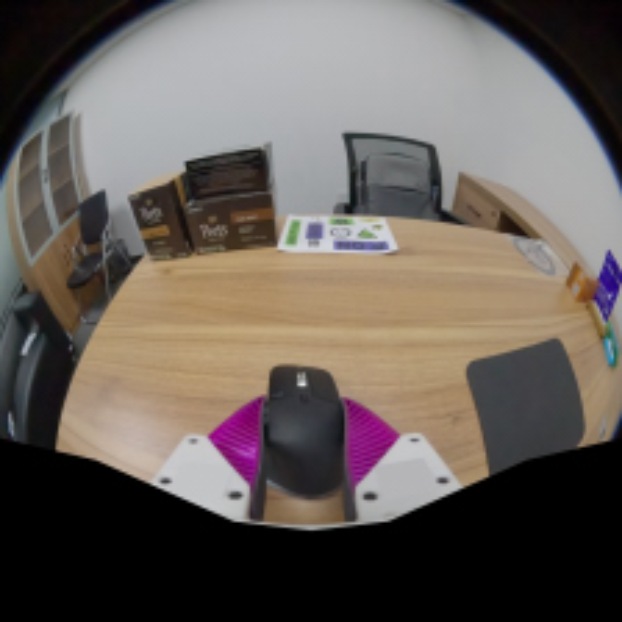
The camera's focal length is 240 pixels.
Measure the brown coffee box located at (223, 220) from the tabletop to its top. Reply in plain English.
The brown coffee box located at (223, 220) rises 9.3 centimetres from the tabletop.
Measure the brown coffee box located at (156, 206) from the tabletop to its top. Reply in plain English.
As it sits, the brown coffee box located at (156, 206) is 14.6 centimetres tall.
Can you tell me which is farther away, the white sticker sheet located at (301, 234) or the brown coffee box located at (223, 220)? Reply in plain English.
Between the white sticker sheet located at (301, 234) and the brown coffee box located at (223, 220), the one lying at greater depth is the white sticker sheet.
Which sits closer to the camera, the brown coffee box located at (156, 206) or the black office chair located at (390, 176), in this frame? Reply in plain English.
Comparing the brown coffee box located at (156, 206) and the black office chair located at (390, 176), the smaller distance from the camera belongs to the brown coffee box.
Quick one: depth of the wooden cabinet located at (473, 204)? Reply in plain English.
From the viewpoint of this photo, the wooden cabinet located at (473, 204) is 93.7 centimetres away.
